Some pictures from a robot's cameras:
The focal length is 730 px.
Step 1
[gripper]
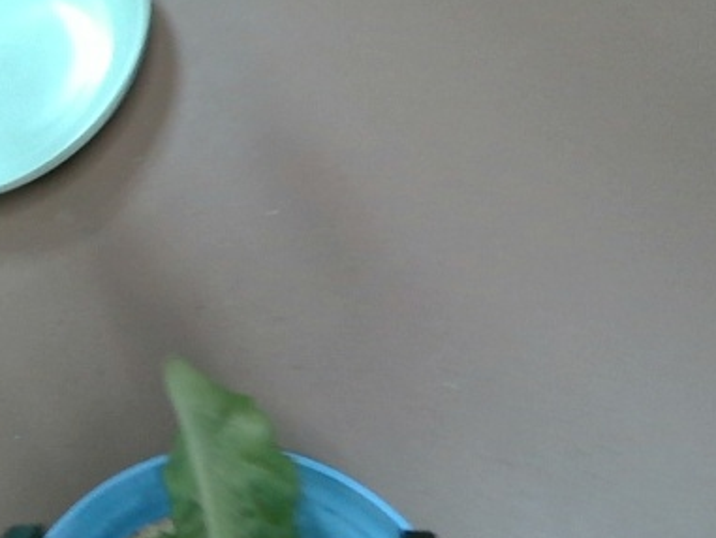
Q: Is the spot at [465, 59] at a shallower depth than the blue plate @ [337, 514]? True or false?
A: False
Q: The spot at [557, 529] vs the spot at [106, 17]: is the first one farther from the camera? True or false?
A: False
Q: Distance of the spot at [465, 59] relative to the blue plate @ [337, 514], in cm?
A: 23cm
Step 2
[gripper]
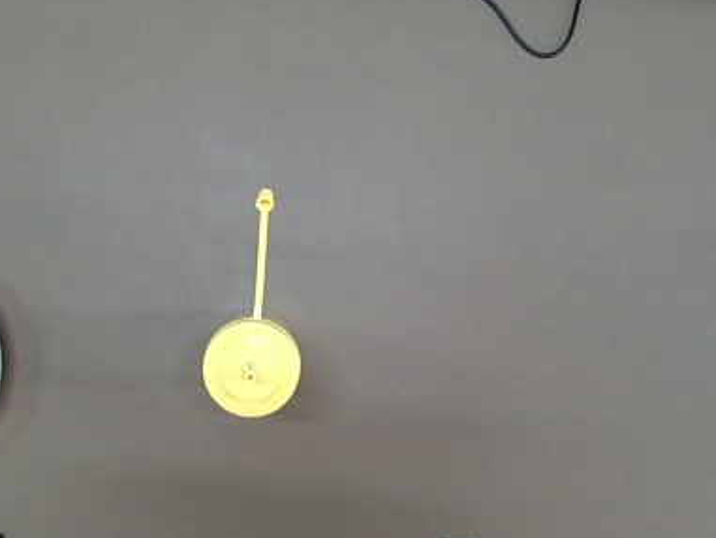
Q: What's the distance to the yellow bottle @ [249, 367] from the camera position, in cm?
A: 45cm
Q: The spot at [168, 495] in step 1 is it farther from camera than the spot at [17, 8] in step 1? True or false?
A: False
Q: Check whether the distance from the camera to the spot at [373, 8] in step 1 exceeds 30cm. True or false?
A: True
